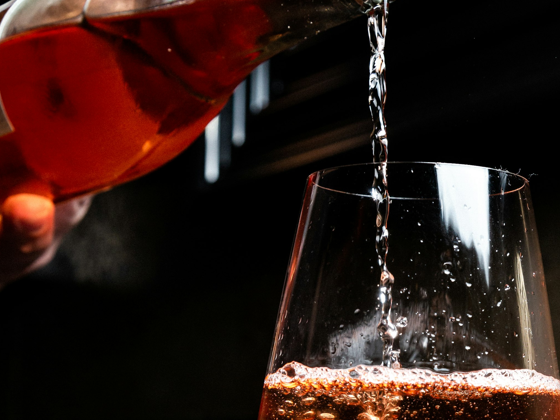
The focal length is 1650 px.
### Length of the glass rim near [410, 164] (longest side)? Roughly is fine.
About 68mm.

